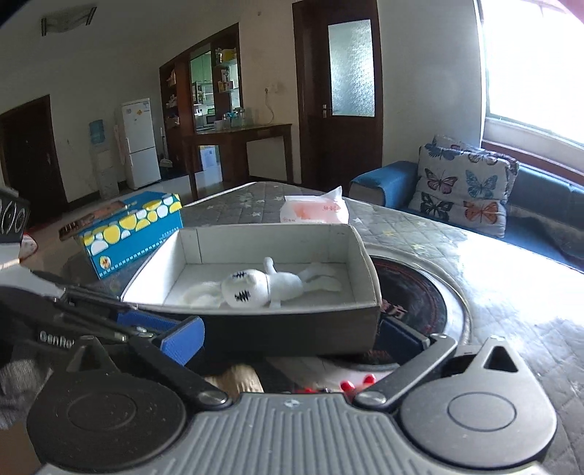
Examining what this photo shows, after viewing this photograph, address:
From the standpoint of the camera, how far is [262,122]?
2699mm

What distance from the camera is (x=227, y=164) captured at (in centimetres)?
314.4

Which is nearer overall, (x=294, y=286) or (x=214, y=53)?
(x=294, y=286)

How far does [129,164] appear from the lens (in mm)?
3514

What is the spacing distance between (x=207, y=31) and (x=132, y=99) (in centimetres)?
183.1

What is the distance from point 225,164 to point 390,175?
2.37 meters

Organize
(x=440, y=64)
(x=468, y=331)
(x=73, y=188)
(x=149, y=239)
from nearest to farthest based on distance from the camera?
(x=468, y=331) < (x=149, y=239) < (x=440, y=64) < (x=73, y=188)

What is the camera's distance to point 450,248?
462 mm

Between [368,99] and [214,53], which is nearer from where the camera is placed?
[368,99]

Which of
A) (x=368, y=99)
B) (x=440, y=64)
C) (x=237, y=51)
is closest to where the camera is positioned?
(x=440, y=64)

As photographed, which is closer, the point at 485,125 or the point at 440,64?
the point at 440,64

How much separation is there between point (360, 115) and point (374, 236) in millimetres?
2204

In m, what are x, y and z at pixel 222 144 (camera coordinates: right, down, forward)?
(-0.602, -0.938, 2.186)

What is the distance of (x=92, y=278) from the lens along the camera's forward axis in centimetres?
42.2

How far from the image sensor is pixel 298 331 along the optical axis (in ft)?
0.84

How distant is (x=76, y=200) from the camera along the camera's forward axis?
3.35 metres

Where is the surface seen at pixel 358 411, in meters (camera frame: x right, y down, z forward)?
(0.014, 0.034, 0.049)

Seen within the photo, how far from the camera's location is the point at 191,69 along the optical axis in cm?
348.6

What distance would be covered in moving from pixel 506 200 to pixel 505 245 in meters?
1.12

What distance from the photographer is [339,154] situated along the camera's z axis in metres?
2.48

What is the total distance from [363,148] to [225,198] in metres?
1.88

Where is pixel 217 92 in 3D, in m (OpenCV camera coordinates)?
(-1.012, -2.160, 3.131)

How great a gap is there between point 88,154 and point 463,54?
16.257 feet
